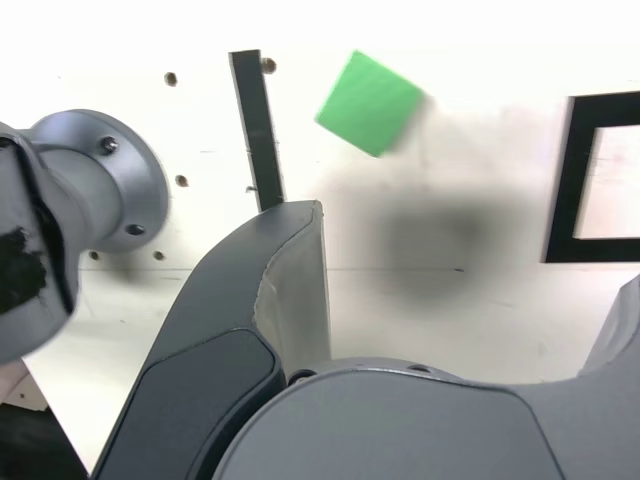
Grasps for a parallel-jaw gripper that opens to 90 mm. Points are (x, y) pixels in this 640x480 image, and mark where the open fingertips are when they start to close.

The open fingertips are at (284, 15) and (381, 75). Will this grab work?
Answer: No

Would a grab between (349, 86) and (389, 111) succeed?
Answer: No

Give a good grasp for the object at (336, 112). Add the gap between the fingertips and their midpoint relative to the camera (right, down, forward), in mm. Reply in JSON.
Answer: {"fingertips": [[322, 69], [416, 128]], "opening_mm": 63, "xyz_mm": [30, -80, 220]}

